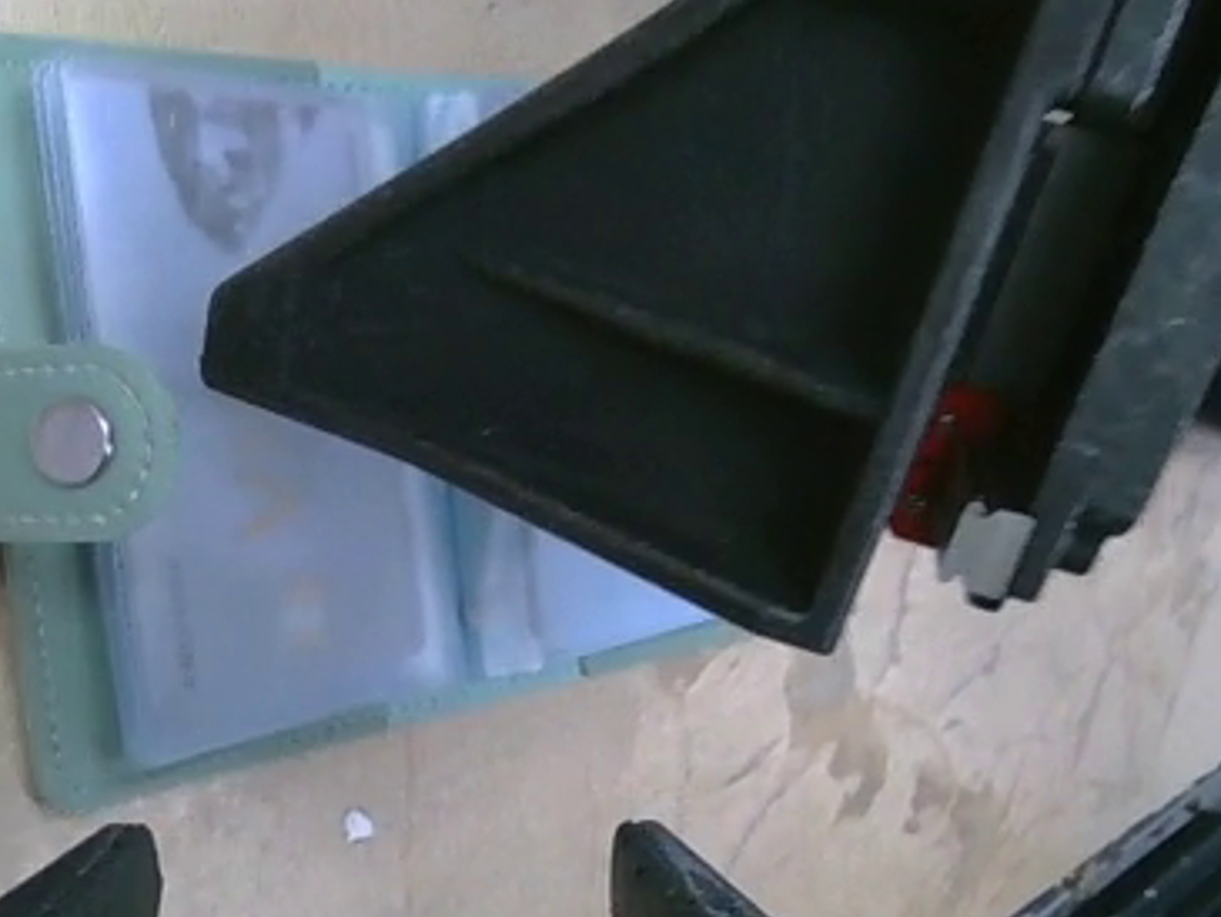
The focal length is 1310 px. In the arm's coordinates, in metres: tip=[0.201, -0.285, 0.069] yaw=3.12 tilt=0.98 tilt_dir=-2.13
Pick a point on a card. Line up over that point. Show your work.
Card: at (252, 507)
Spot straight below the gripper: (169, 792)
Gap right in the picture ≈ 0.012 m
Gap up in the picture ≈ 0.042 m
Picture right, in the arm's axes = (cos(yaw), sin(yaw)) = (cos(3.12), sin(3.12)) = (-1.000, 0.022)
Picture up, in the arm's axes = (-sin(yaw), cos(yaw)) = (-0.022, -1.000)
Move = gap right × picture right + gap up × picture up = 0.012 × (-1.000, 0.022) + 0.042 × (-0.022, -1.000) = (-0.013, -0.042) m
New position = tip + move = (0.201, -0.285) + (-0.013, -0.042) = (0.188, -0.327) m
Length of the move = √((-0.013)² + (-0.042)²) = 0.044 m
Already lined up (within 0.02 m)? 0.044 ≥ 0.02, so no
